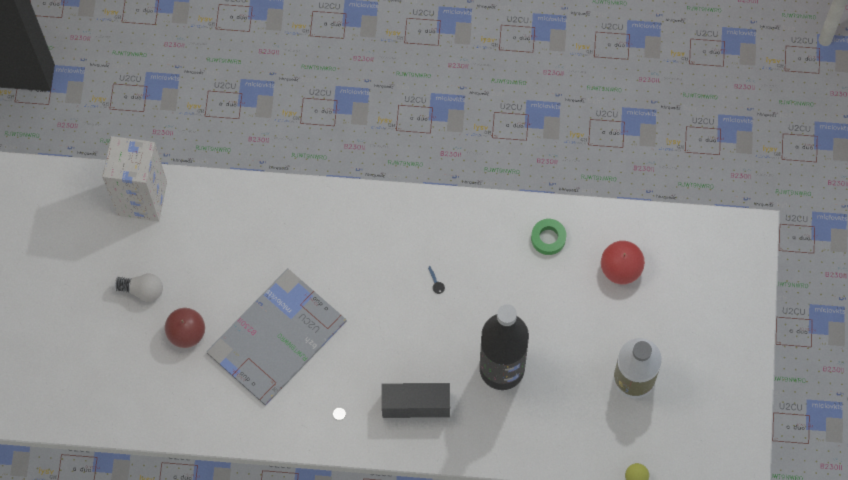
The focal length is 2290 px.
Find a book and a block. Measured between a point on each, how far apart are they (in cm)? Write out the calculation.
Book: pixel (276, 336), depth ≈ 382.6 cm
Block: pixel (415, 400), depth ≈ 373.6 cm
Offset in the image plane ≈ 25.4 cm
Depth offset = 382.6 - 373.6 = 9.0 cm
Total distance = sqrt(offset in the image plane^2 + depth offset^2) = sqrt(25.4^2 + 9.0^2) = 26.9 cm
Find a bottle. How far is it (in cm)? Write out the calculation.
Pixel: (503, 349)
Edge pixels: (481, 345), (527, 348)
Apparent span = sqrt((527 - 481)^2 + (348 - 345)^2) = 46 px
Real span ≈ 7.3 cm
Depth = focal length * real span / apparent span = 2290 * 7.3 / 46 = 363.4 cm
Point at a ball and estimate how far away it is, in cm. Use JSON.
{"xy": [637, 472], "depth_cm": 371.4}
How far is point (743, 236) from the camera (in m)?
3.890
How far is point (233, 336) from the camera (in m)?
3.826
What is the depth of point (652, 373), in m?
3.689
